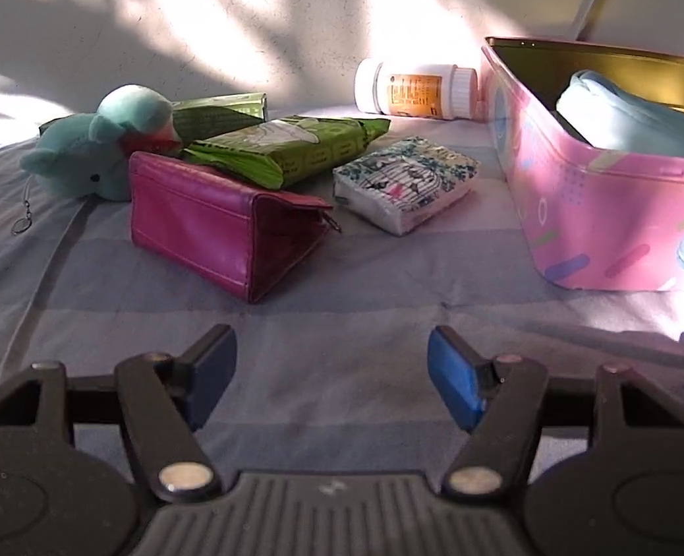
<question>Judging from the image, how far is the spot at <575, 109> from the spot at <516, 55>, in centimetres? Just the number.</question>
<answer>19.7</answer>
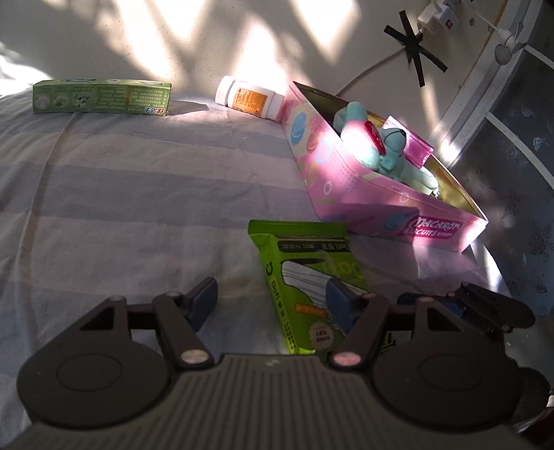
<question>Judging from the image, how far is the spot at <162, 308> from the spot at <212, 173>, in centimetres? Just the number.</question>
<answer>17.8</answer>
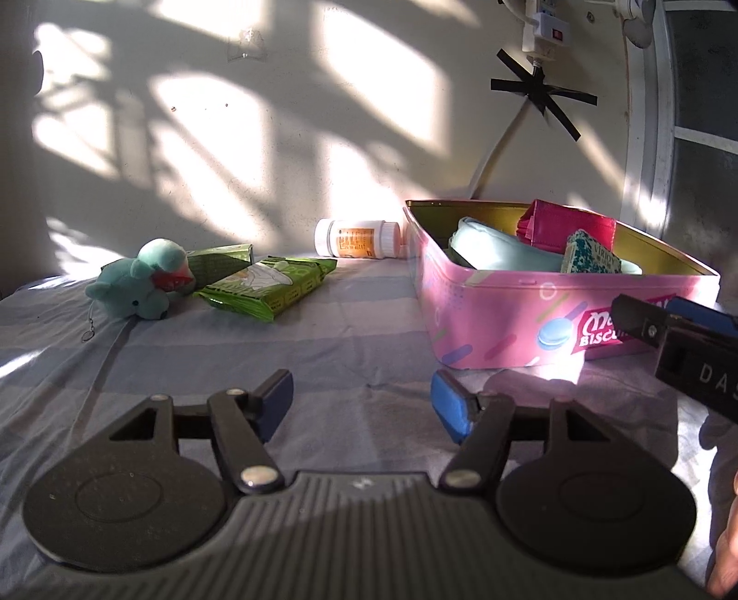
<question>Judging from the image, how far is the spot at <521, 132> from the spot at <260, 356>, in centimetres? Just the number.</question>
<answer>48.9</answer>
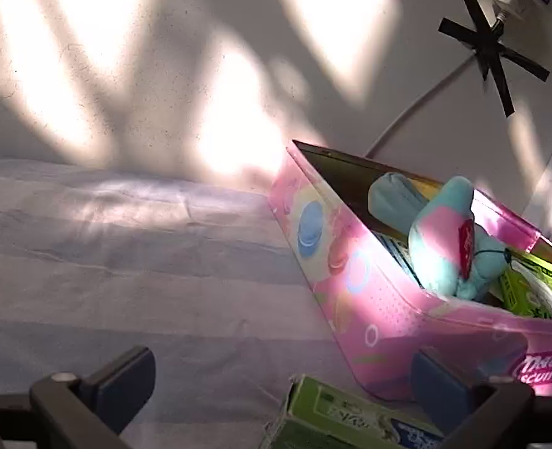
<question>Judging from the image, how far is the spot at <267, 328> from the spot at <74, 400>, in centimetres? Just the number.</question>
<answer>20.6</answer>
